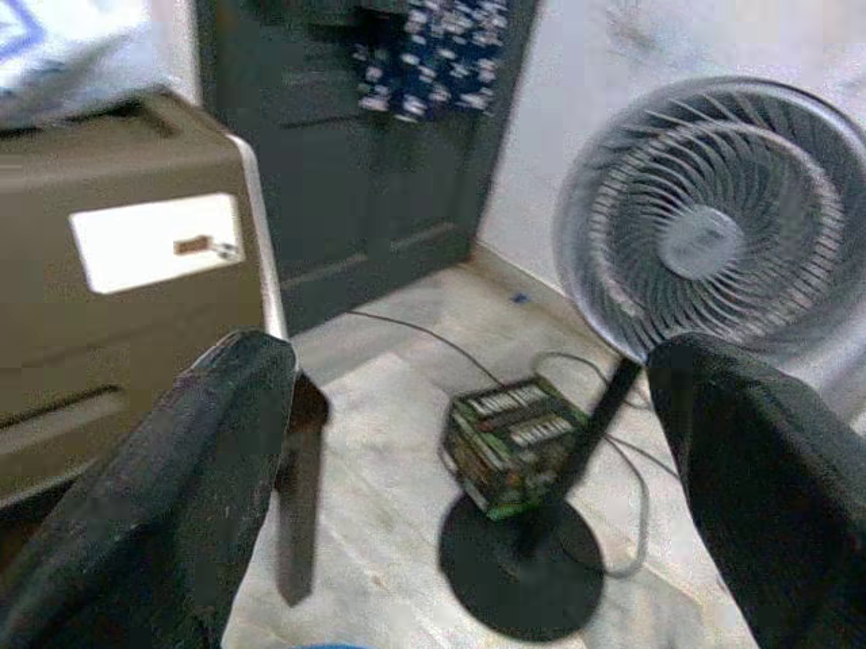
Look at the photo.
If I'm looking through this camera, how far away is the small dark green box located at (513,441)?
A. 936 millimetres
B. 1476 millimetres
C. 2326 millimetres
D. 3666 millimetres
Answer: A. 936 millimetres
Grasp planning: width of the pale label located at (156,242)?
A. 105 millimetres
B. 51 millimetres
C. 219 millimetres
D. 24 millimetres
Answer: B. 51 millimetres
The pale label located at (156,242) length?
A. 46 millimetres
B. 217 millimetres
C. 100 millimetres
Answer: C. 100 millimetres
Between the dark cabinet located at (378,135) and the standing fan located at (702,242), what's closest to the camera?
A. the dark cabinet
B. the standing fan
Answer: B. the standing fan
